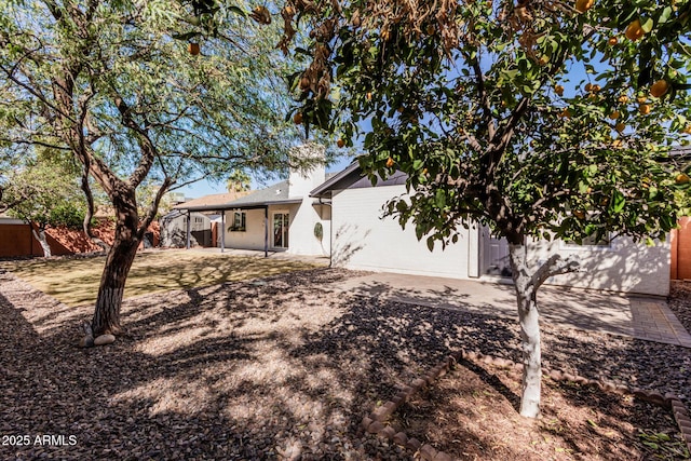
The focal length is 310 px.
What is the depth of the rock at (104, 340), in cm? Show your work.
Edges: (93, 341), (115, 338)
Physical size ~ 31.0 cm
Apparent size = sqrt((115 - 93)**2 + (341 - 338)**2) = 22 px
Depth = focal length * physical size / apparent size = 310 * 31.0 / 22 = 436.8 cm
